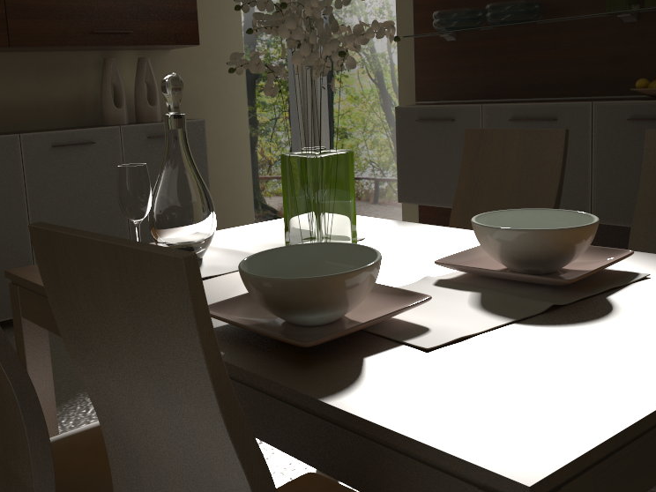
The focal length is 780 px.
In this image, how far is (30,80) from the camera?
4.31 m

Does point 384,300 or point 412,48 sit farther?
point 412,48

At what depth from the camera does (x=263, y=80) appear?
554 cm

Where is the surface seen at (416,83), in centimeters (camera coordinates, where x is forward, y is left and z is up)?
(485, -55, 101)

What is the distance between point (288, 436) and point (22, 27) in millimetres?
3515

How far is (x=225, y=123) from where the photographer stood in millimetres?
5233

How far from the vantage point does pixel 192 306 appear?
0.78 metres

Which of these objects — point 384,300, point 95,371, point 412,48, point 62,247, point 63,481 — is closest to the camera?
point 62,247

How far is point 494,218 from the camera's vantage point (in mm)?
1615

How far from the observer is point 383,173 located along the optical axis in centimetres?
541

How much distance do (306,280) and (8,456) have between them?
2.09 feet

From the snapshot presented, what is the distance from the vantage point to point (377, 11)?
17.0ft

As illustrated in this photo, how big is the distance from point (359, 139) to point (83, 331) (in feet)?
15.3

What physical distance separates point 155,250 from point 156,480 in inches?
15.5

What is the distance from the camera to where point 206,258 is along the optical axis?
5.93ft

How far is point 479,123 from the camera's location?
13.6 feet

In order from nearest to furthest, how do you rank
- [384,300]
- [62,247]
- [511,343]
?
[62,247] → [511,343] → [384,300]

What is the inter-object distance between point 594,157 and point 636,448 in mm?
2988

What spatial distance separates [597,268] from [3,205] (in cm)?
334

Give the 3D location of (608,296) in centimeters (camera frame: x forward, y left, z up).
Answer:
(138, -48, -9)

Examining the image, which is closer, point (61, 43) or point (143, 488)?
point (143, 488)

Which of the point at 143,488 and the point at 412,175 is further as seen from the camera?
the point at 412,175

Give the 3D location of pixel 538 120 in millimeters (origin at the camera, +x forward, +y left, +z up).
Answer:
(3844, -1018, 611)
